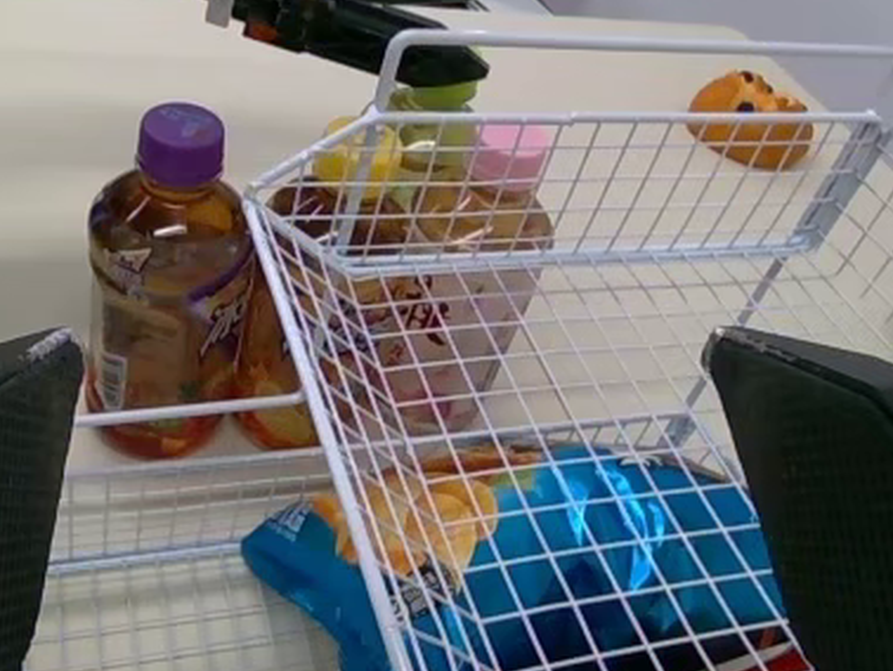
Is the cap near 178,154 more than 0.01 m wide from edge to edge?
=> yes
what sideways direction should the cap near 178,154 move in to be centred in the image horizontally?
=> right
